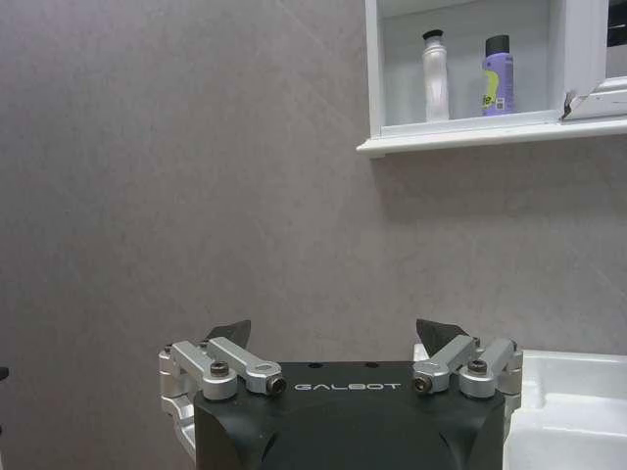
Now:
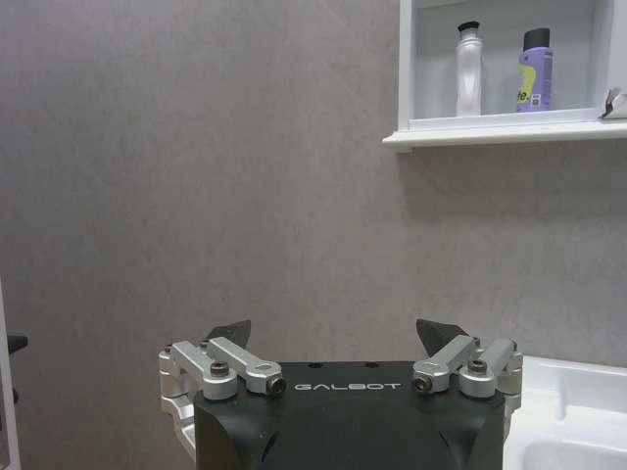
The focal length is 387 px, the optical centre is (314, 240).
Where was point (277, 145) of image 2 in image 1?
[253, 155]
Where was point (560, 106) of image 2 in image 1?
[523, 108]
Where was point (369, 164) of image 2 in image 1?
[345, 170]
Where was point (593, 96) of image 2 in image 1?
[553, 98]
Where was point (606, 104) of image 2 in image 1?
[565, 106]
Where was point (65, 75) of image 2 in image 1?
[31, 92]
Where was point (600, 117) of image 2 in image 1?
[560, 119]
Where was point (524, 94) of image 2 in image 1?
[489, 98]
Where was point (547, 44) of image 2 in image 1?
[507, 50]
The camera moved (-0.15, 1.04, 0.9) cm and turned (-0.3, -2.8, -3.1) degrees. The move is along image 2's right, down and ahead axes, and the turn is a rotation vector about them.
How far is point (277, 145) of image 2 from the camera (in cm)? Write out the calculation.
Same point in image 1: (253, 155)
Lens distortion: small
Corrected for the turn = (253, 155) rotated by (0.3, 2.8, 3.1) degrees = (277, 151)
Shift in y = 151 - 145 = 6 px, too small to triangulate
Depth by eye ≈ 80.9 cm
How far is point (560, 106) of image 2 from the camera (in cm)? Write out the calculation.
Same point in image 1: (523, 108)
Lens distortion: small
Corrected for the turn = (523, 108) rotated by (0.3, 2.8, 3.1) degrees = (556, 114)
Shift in y = 114 - 106 = 8 px, too small to triangulate
Depth by eye ≈ 61.5 cm
